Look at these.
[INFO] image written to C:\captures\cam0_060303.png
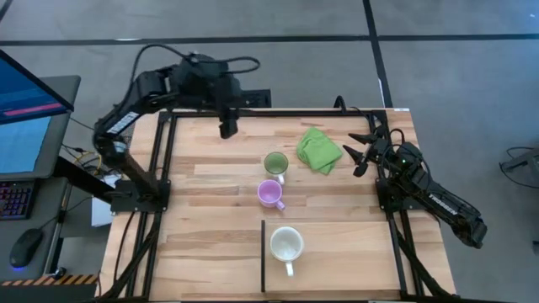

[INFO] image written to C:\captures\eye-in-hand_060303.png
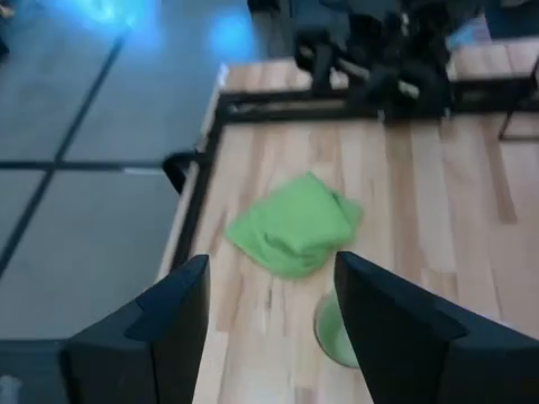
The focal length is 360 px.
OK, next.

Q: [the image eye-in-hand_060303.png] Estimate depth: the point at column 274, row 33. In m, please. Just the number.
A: 2.3
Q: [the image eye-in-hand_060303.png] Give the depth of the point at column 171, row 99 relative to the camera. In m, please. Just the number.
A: 2.2
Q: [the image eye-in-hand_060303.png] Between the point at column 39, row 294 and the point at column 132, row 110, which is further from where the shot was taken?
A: point at column 132, row 110
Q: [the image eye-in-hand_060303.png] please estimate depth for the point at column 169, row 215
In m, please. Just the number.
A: 1.7
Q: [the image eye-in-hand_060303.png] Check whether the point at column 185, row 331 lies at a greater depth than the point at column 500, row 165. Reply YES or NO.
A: NO
